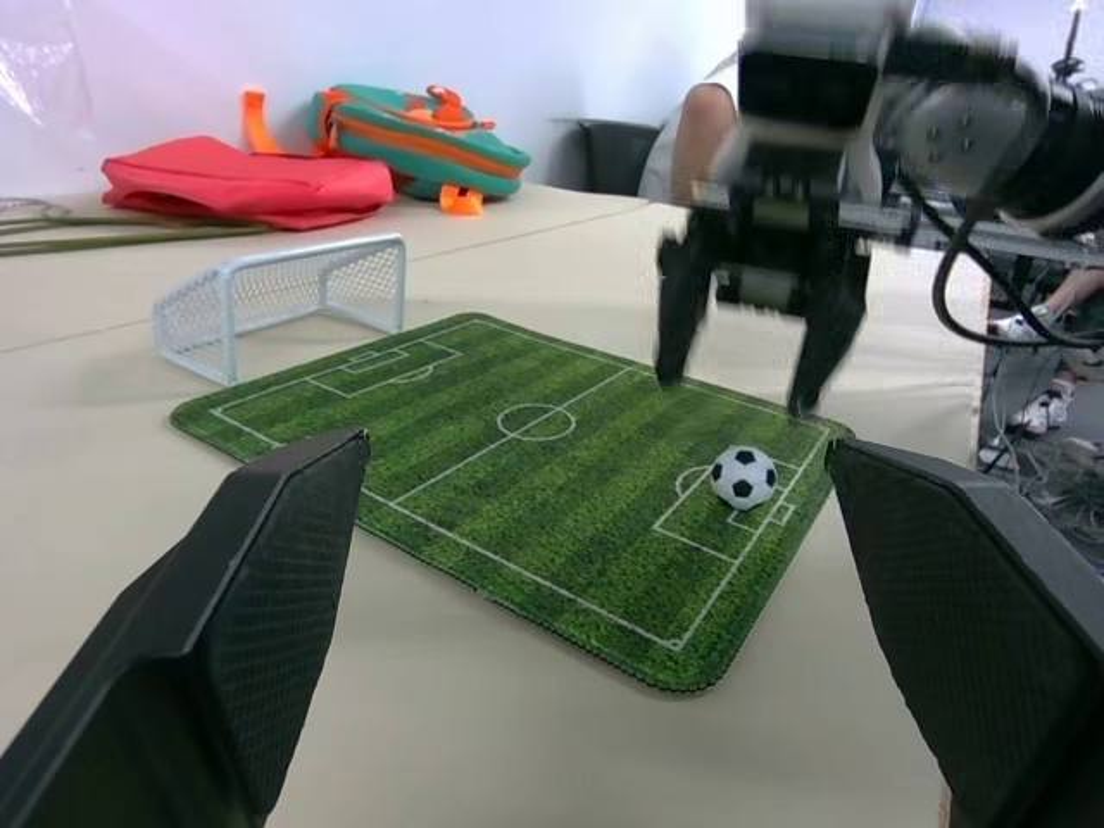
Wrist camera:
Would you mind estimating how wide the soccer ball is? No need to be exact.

around 0.02 metres

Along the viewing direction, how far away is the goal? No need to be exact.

around 0.41 metres

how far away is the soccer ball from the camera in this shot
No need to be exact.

around 0.23 metres

